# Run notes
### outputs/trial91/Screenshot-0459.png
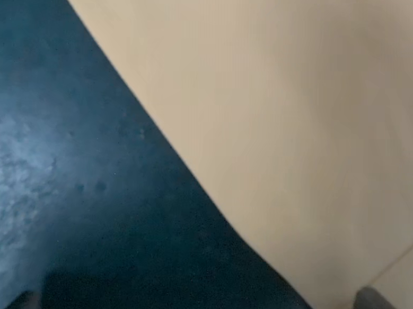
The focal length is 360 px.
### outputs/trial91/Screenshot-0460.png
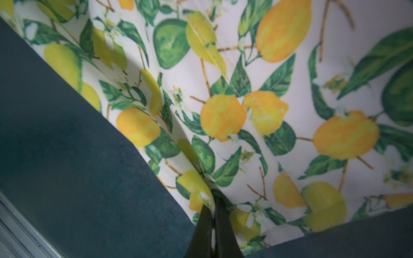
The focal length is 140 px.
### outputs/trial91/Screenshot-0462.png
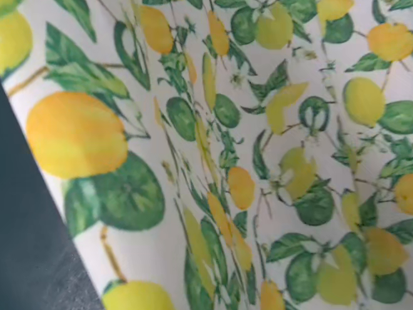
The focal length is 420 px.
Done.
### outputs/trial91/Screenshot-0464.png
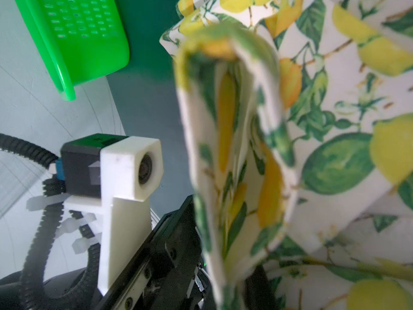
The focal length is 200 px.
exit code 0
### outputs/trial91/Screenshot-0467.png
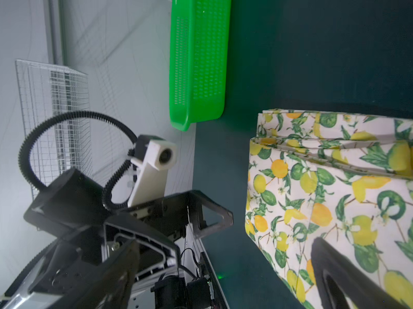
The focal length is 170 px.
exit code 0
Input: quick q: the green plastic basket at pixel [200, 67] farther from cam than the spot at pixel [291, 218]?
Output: Yes.
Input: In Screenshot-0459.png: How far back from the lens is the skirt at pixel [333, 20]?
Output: 111 mm.
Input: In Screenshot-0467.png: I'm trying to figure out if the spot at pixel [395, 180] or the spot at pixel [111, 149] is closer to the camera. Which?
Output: The spot at pixel [395, 180].
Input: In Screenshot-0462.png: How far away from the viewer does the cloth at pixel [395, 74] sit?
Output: 231 mm.
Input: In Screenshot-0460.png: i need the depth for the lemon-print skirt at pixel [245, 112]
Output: 76 mm.
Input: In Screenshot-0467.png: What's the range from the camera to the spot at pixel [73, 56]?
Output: 521 mm.
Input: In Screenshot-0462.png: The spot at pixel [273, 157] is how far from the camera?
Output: 226 mm.
